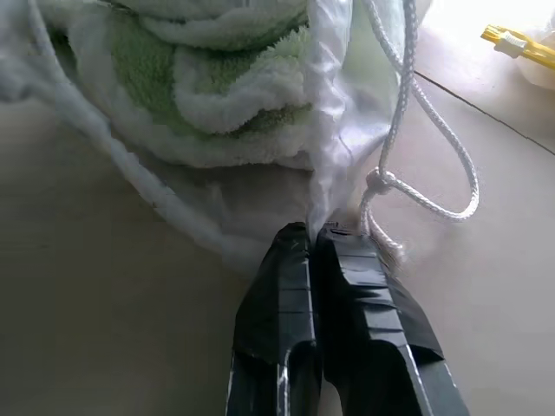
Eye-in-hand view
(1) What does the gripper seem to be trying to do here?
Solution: It seems to be gripping or pulling the edge of a white drawstring bag.
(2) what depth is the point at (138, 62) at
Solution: 9.3 centimetres
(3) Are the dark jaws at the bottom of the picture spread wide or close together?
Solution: They are close together, with only a narrow gap between their tips.
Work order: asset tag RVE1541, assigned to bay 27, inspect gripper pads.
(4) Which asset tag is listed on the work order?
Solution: Asset tag RVE1541
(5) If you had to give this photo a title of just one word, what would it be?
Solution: Drawstring
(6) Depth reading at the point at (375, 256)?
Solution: 7.0 centimetres
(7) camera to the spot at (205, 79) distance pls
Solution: 9.2 centimetres
